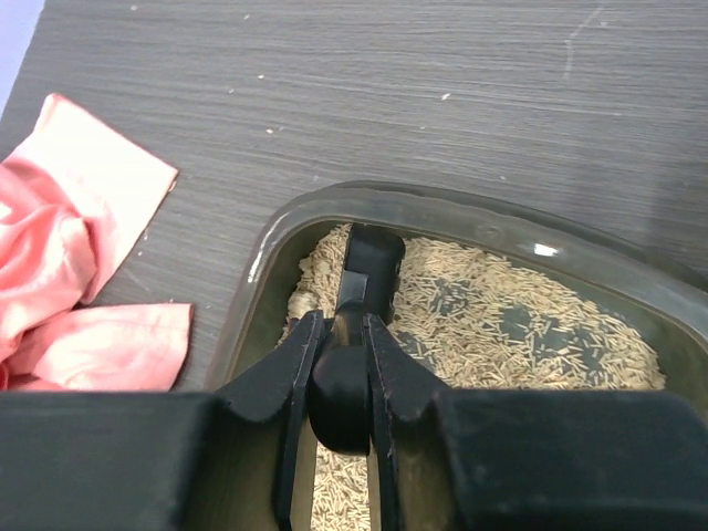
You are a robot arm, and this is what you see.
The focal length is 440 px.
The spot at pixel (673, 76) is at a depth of 27 cm.
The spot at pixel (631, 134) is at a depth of 27 cm.
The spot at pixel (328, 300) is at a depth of 31 cm.
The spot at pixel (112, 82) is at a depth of 42 cm.
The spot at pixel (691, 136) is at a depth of 26 cm.
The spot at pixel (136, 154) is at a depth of 39 cm.
